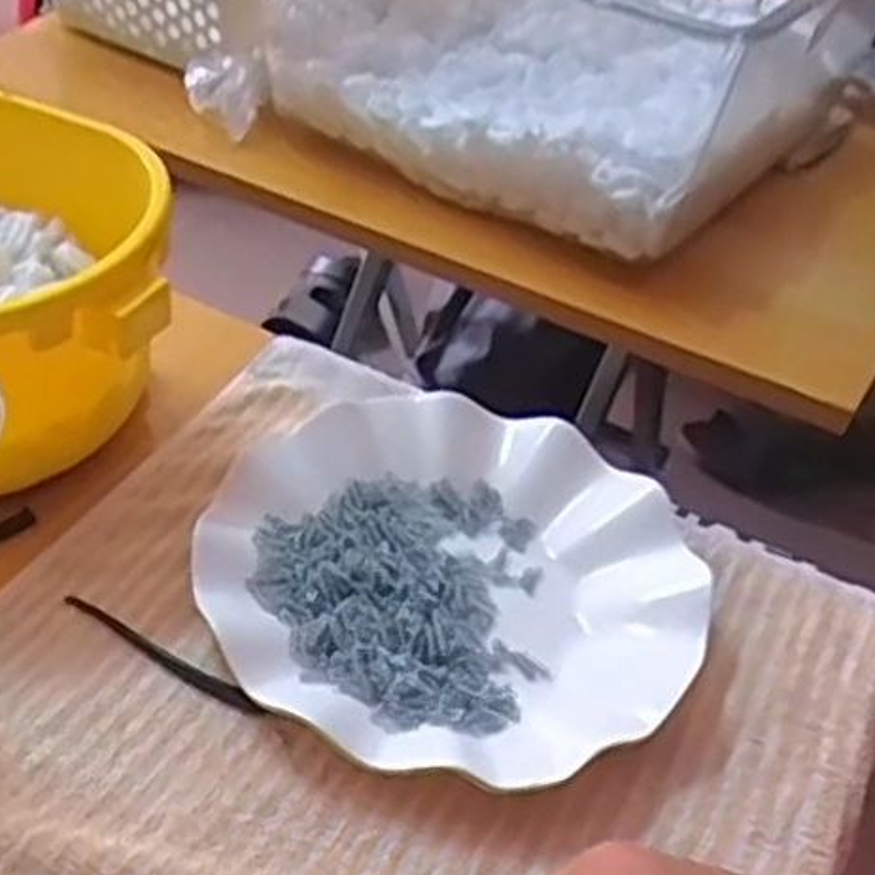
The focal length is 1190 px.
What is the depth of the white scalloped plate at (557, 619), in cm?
44.6
